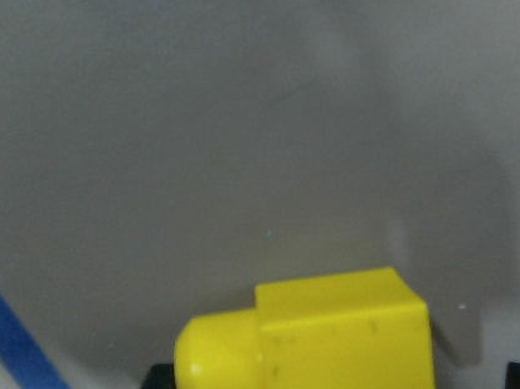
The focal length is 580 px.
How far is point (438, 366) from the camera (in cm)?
16.5
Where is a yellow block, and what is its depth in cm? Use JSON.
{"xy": [329, 363], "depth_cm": 12.8}
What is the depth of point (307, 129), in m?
0.15
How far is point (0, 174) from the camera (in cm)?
14.6
